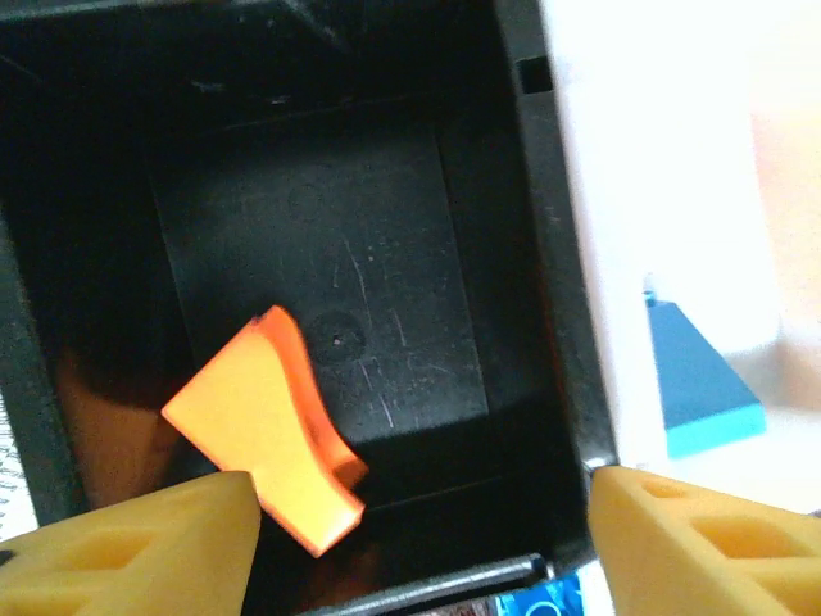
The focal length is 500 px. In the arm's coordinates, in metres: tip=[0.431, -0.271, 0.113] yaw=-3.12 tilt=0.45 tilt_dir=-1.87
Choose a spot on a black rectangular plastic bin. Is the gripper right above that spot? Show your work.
Black rectangular plastic bin: pixel (386, 257)
Where the gripper would land: (387, 397)
Offset right in the picture ≈ 0.001 m
Offset up in the picture ≈ 0.051 m
Picture right, in the arm's axes = (cos(yaw), sin(yaw)) = (cos(-3.12), sin(-3.12)) = (-1.000, -0.022)
Picture up, in the arm's axes = (-sin(yaw), cos(yaw)) = (0.022, -1.000)
Move = offset right × picture right + offset up × picture up = 0.001 × (-1.000, -0.022) + 0.051 × (0.022, -1.000) = (0.000, -0.051) m
New position = tip + move = (0.431, -0.271) + (0.000, -0.051) = (0.431, -0.322) m
Length of the move = √(0.000² + (-0.051)²) = 0.051 m
Lined up (within 0.02 m)? 0.051 ≥ 0.02, so no
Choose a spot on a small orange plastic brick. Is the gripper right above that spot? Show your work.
Small orange plastic brick: pixel (263, 443)
Where the gripper would land: (387, 397)
Offset right in the picture ≈ -0.038 m
Offset up in the picture ≈ -0.004 m
Picture right, in the arm's axes = (cos(yaw), sin(yaw)) = (cos(-3.12), sin(-3.12)) = (-1.000, -0.022)
Picture up, in the arm's axes = (-sin(yaw), cos(yaw)) = (0.022, -1.000)
Move = offset right × picture right + offset up × picture up = -0.038 × (-1.000, -0.022) + (-0.004) × (0.022, -1.000) = (0.038, 0.005) m
New position = tip + move = (0.431, -0.271) + (0.038, 0.005) = (0.469, -0.266) m
Length of the move = √(0.038² + 0.005²) = 0.038 m
Lined up (within 0.02 m)? 0.038 ≥ 0.02, so no
